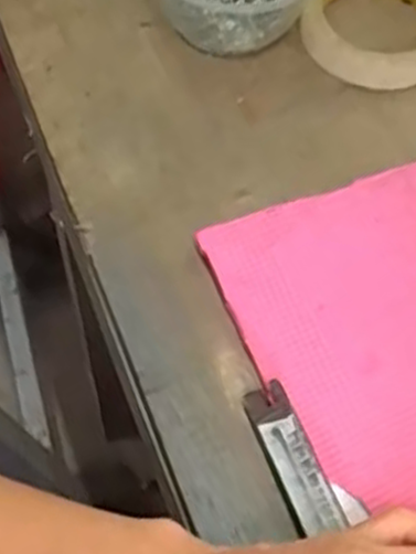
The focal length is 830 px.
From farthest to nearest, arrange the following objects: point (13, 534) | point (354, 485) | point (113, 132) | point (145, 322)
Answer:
point (113, 132)
point (145, 322)
point (354, 485)
point (13, 534)

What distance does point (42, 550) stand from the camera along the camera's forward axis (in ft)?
1.113

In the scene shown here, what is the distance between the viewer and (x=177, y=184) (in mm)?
482

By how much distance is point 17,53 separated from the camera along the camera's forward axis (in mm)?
517

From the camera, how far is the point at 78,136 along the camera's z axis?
19.19 inches

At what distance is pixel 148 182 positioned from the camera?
481 mm

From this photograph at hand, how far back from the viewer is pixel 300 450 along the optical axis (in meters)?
0.400

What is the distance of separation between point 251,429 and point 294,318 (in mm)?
61

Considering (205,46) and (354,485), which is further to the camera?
(205,46)

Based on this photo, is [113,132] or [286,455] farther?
[113,132]

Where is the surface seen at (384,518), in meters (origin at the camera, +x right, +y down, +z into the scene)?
(0.076, 0.104, 0.368)

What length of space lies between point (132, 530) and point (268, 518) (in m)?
0.082

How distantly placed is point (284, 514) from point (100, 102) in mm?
261

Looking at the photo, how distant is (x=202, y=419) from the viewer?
419mm

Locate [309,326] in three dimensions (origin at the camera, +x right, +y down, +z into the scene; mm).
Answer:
(52, 25, 435)

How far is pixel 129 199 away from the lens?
1.562ft

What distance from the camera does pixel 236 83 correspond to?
0.513 meters

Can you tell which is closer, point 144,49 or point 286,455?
point 286,455

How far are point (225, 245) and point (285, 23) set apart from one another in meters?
0.162

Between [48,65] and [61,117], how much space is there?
4.3cm

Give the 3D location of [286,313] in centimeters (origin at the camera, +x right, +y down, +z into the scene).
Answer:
(4.0, 1.9, 43.6)

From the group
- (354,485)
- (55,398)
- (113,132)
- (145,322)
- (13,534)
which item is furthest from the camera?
(55,398)

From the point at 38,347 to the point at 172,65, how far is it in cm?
54.5
